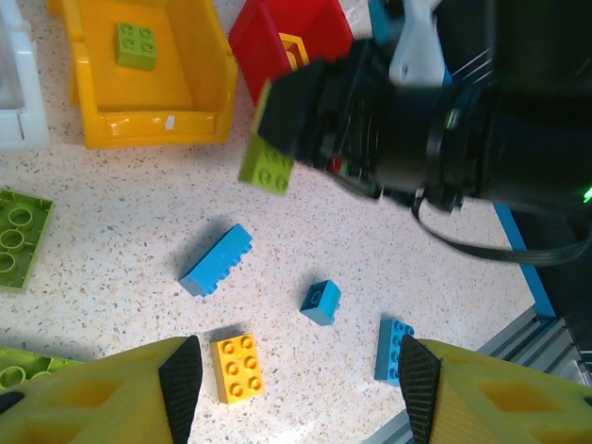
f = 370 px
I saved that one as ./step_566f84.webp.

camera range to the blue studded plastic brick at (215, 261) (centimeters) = 30
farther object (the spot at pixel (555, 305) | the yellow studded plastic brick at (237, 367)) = spot at pixel (555, 305)
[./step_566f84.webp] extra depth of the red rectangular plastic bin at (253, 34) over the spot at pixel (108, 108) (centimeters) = 6
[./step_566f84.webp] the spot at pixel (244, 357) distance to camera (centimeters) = 29
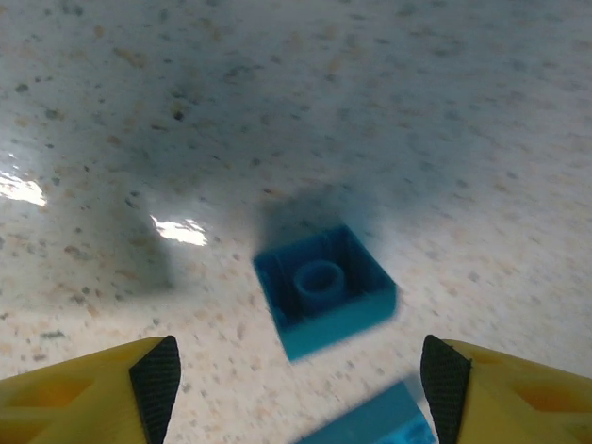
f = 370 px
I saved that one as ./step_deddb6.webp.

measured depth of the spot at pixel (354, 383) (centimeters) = 16
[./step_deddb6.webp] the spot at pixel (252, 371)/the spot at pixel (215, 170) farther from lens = spot at pixel (252, 371)
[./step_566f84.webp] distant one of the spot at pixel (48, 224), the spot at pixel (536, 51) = spot at pixel (48, 224)
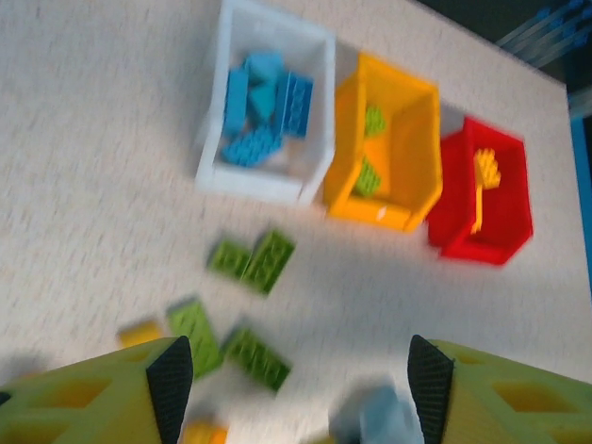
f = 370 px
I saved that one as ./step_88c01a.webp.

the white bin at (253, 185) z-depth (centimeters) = 35
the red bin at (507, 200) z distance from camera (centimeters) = 51
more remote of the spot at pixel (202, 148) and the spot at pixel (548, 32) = spot at pixel (548, 32)
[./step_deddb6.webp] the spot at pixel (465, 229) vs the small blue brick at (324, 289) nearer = small blue brick at (324, 289)
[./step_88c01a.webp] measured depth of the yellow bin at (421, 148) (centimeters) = 44
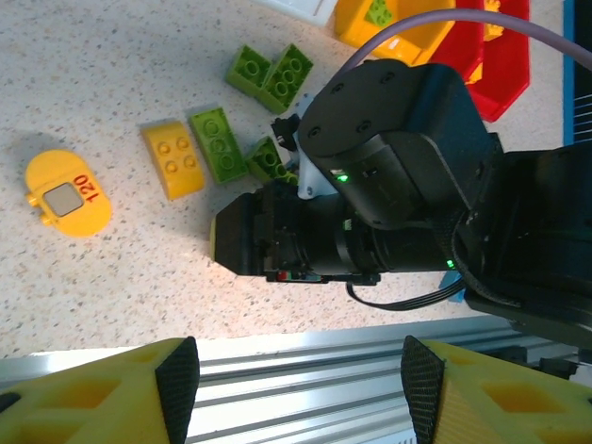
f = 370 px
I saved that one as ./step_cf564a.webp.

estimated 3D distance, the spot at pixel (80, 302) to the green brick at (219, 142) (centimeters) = 17
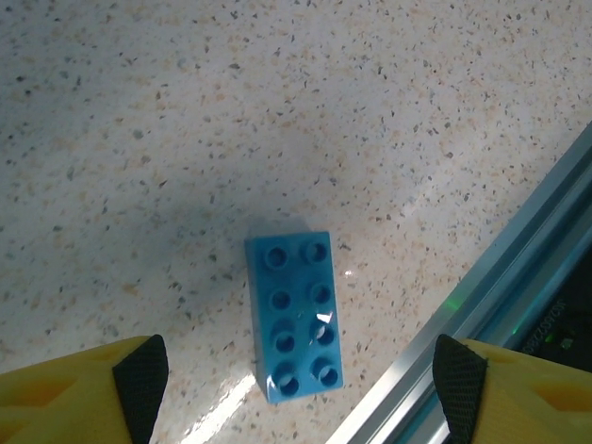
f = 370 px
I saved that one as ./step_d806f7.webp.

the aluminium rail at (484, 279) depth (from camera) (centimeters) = 20
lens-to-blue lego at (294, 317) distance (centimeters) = 14
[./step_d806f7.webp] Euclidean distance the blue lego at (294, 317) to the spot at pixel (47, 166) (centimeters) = 11
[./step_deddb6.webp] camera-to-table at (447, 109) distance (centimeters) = 11
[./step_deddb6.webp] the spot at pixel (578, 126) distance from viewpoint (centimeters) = 12
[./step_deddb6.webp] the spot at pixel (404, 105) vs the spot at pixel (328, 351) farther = spot at pixel (328, 351)
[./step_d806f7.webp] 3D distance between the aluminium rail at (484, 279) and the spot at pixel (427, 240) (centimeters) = 4
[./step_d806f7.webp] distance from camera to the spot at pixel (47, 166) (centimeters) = 14
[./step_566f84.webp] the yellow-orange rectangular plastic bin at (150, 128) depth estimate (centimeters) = 29
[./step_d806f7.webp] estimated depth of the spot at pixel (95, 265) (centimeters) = 14
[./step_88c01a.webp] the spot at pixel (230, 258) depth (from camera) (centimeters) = 35
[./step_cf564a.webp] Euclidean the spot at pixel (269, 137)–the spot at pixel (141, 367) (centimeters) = 29
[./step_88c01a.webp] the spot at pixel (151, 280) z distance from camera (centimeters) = 33
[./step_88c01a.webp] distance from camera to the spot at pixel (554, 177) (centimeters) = 68
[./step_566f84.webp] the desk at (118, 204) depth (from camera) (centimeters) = 30
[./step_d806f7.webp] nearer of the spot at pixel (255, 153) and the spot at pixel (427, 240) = spot at pixel (255, 153)
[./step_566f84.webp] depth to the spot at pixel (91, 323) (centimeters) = 26
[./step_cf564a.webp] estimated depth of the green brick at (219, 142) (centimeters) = 33
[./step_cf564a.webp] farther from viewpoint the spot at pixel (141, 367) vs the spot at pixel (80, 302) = spot at pixel (80, 302)
